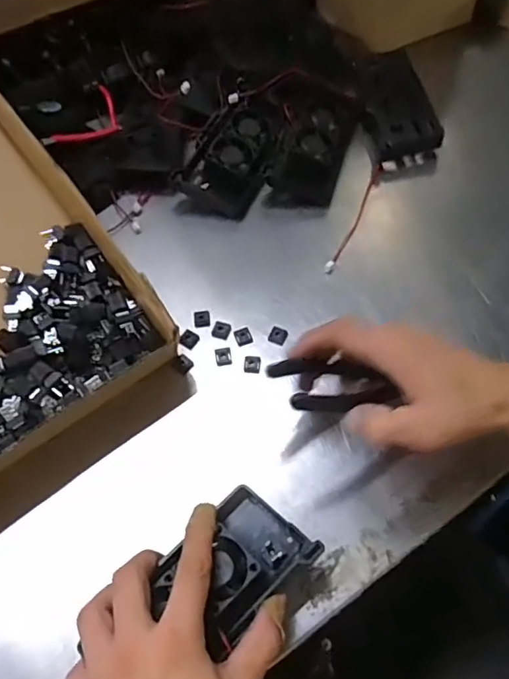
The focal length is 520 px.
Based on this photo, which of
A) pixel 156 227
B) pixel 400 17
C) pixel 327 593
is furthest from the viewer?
pixel 400 17

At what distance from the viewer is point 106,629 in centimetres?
28.5

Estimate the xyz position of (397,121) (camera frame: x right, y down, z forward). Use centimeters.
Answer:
(14.5, -21.7, 54.5)

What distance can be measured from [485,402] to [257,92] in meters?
0.391

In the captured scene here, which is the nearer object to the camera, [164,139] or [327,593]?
[327,593]

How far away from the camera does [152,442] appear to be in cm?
40.6

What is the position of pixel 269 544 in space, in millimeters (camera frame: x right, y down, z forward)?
(10, 131, 322)

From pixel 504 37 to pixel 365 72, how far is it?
18.9 centimetres

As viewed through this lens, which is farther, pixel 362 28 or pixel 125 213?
pixel 362 28

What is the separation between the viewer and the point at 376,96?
0.568 m

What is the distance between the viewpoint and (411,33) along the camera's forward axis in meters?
0.633

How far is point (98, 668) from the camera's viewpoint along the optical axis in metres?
0.271

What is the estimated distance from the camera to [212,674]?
0.257m

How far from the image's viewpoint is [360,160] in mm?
558

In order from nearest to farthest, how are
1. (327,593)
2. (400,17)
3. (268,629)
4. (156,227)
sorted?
(268,629) → (327,593) → (156,227) → (400,17)

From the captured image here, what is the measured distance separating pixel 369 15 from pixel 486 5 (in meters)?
0.136

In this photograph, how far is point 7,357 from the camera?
40.0 centimetres

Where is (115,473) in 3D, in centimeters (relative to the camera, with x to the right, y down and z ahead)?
(-10.6, 10.4, 39.6)

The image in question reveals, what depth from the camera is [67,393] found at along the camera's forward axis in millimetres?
382

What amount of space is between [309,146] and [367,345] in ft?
0.889

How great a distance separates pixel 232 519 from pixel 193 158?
0.347 metres

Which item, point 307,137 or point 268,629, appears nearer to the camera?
point 268,629

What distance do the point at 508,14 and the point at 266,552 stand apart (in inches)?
25.83
